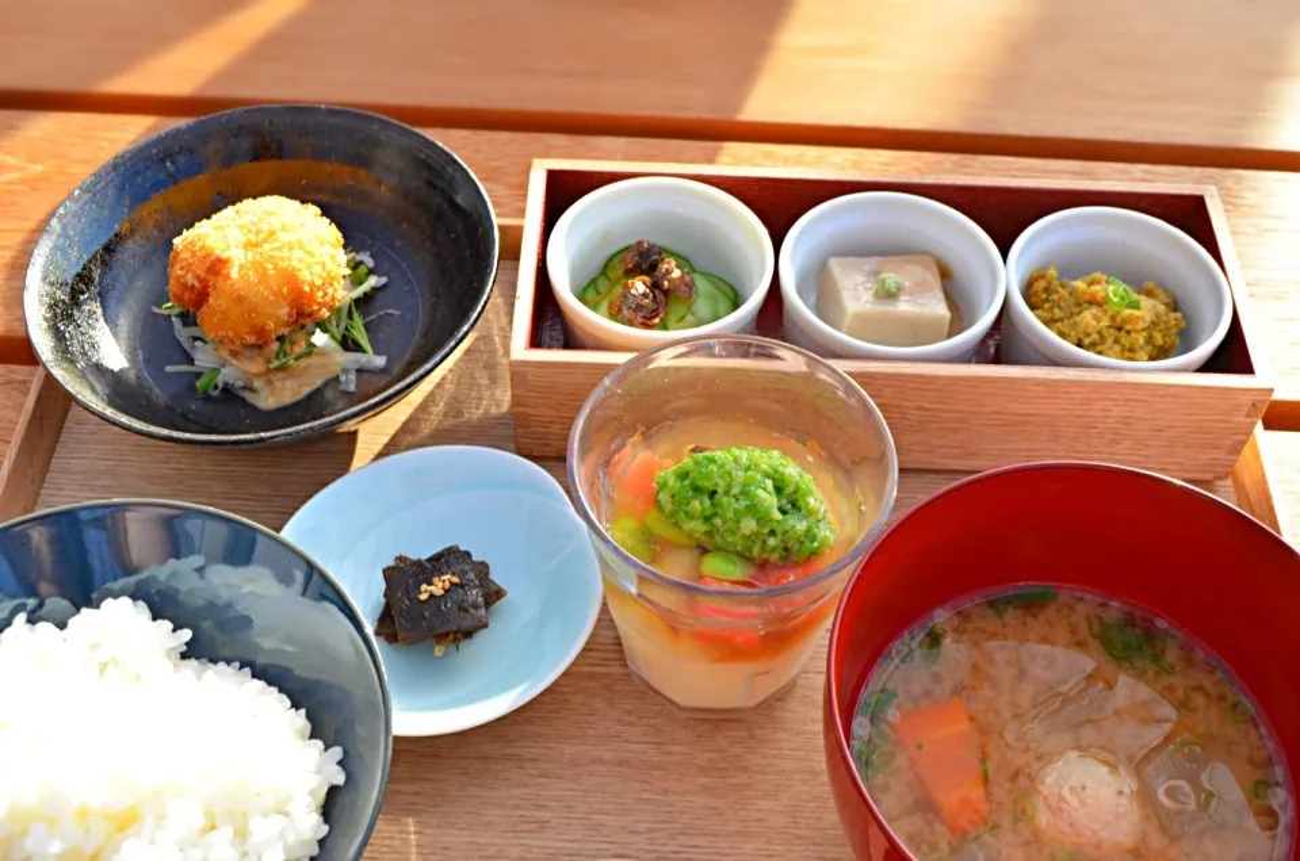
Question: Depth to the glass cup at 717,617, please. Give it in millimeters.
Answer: 377 millimeters

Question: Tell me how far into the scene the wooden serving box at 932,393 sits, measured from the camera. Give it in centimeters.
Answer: 43.7 centimeters

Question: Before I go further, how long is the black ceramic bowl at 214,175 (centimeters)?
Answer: 13.7 centimeters

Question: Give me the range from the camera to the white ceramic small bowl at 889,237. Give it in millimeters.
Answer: 481 millimeters

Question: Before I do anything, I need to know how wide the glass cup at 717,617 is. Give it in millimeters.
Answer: 75 millimeters

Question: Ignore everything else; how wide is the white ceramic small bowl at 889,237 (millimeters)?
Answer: 64 millimeters

